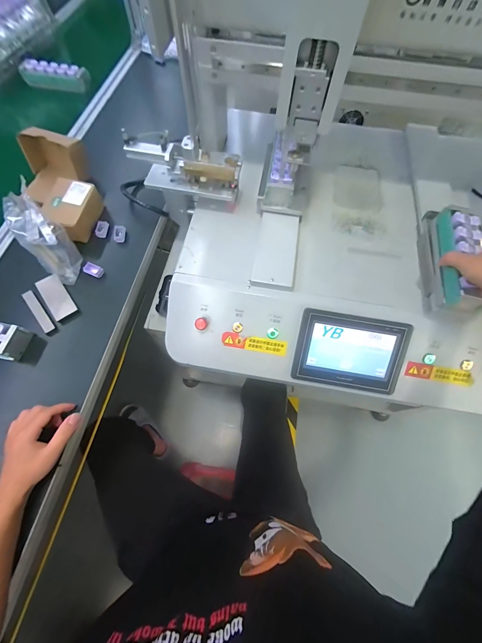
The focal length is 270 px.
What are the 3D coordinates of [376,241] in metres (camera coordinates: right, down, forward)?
(0.290, -0.171, 0.565)

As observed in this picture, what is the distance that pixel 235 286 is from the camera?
1.686ft

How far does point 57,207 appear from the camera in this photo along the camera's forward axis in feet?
1.83

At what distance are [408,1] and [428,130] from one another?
0.43m

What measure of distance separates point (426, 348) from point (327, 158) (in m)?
0.49

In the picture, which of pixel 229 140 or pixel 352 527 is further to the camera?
pixel 352 527

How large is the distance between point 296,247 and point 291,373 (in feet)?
0.83

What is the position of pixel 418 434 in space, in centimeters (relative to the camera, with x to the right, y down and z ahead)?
(70.2, 44.6, 105.0)

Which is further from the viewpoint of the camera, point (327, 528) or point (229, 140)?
point (327, 528)

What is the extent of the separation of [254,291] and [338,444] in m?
1.04

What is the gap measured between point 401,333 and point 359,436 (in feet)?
2.92

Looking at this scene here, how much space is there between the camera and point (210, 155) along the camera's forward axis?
51.1cm

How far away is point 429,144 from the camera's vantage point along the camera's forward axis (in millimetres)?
679

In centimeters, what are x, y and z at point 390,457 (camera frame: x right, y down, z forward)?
(62.0, 56.3, 110.1)

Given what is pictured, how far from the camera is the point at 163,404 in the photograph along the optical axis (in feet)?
3.81

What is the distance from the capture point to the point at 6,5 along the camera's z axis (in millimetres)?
787

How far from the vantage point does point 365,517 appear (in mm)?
1068

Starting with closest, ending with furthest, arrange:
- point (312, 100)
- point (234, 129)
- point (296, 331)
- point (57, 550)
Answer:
point (312, 100) → point (296, 331) → point (57, 550) → point (234, 129)

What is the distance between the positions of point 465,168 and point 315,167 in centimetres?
37.2

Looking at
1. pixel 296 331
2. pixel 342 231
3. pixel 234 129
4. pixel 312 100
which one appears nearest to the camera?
pixel 312 100

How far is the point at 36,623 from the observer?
0.64m

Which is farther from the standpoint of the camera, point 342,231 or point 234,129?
point 234,129

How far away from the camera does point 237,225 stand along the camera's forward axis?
56.5 cm
